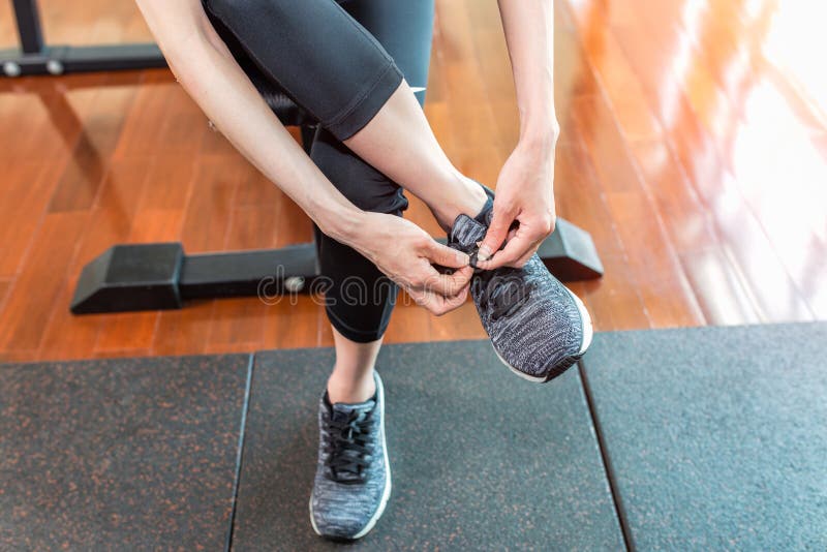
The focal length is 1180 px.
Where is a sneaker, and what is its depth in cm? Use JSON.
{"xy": [524, 309], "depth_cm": 137.0}
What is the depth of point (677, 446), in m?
1.650
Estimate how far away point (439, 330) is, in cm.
188.3
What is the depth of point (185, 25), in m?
1.304
